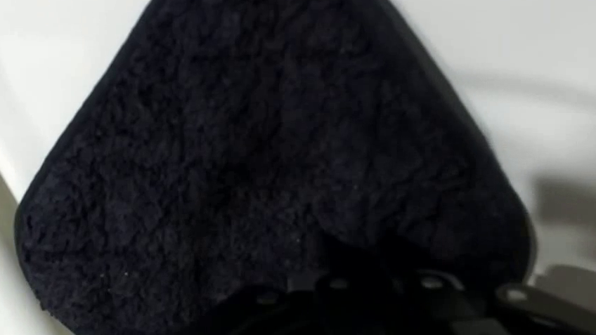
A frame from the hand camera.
**If you measured straight from the surface at (299, 47) to the surface at (494, 138) with a ruler, what would you get in centimeters? Return JSON.**
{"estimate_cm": 6.3}

**Based on this photo, what's the distance between the surface at (14, 334) and the surface at (105, 273) in centimeters? Return JSON.**
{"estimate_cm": 7.5}

**I need the actual distance from the surface at (514, 196) to the surface at (453, 12), not the on-screen one. Use centimeters. Return JSON.**
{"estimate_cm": 5.5}

